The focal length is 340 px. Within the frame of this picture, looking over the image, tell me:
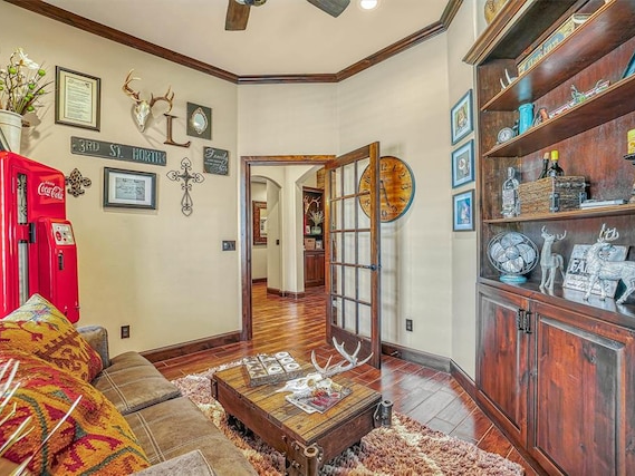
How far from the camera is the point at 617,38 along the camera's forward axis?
1491 millimetres

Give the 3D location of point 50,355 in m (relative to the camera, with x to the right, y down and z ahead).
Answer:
(-1.04, 0.46, 1.34)

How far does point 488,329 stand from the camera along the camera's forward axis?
6.82 ft

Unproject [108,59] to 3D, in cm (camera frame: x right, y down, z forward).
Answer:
(-179, -154, 296)

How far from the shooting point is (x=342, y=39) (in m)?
3.08

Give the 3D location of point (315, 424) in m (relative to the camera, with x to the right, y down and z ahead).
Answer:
(-0.01, 0.75, 1.36)

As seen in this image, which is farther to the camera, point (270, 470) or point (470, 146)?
point (470, 146)

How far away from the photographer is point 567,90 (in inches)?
73.1

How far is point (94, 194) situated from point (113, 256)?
545 millimetres

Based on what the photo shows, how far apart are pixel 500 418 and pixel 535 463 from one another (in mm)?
291

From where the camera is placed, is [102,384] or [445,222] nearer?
[102,384]

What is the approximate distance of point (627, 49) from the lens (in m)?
1.51

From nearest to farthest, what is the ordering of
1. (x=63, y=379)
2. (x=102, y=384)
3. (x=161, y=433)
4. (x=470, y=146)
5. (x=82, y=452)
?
(x=82, y=452)
(x=63, y=379)
(x=161, y=433)
(x=102, y=384)
(x=470, y=146)

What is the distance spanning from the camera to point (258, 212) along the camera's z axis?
28.2 feet

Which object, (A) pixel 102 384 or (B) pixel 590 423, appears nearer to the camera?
(B) pixel 590 423

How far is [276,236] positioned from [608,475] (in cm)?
624

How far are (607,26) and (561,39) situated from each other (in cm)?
21

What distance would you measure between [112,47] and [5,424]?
10.9 ft

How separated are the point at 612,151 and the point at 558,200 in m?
0.32

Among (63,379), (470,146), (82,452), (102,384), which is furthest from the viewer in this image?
(470,146)

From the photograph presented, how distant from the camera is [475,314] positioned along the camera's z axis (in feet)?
7.52

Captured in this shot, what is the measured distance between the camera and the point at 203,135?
351cm

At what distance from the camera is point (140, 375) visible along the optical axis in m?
1.67
